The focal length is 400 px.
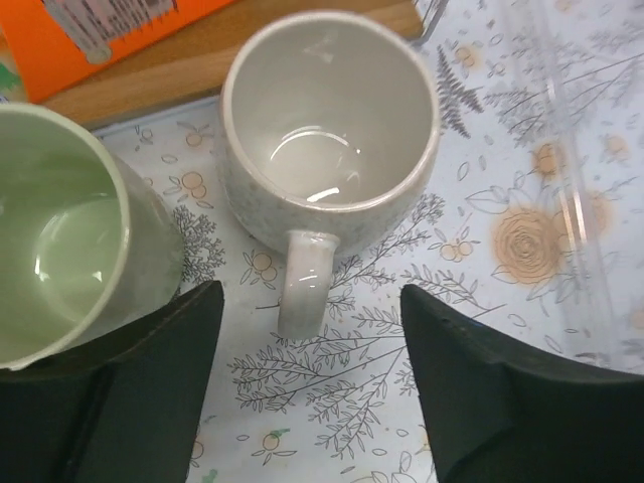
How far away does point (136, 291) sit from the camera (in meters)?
0.143

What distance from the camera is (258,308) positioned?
21.2 cm

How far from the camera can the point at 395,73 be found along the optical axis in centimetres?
15.3

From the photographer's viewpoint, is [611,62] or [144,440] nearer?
[144,440]

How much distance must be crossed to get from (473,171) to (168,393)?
0.203 m

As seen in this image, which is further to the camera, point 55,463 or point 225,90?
point 225,90

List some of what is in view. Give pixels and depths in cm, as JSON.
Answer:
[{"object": "green mug", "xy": [55, 253], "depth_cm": 20.8}, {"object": "white speckled mug", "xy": [327, 121], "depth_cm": 19.7}]

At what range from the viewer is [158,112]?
22.0 cm

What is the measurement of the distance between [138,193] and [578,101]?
259 mm

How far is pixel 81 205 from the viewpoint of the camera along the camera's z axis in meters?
0.209

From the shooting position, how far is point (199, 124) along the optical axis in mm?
224

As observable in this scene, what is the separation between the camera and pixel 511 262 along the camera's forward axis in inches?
8.87

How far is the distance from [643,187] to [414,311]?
20.5cm

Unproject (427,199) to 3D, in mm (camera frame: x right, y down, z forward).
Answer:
(65, -26, 227)

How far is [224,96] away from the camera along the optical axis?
5.35 inches

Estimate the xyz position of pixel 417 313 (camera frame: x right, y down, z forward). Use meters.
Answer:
(0.034, 0.022, 0.130)

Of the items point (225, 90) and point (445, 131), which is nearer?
point (225, 90)

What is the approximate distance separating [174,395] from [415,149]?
0.379 feet
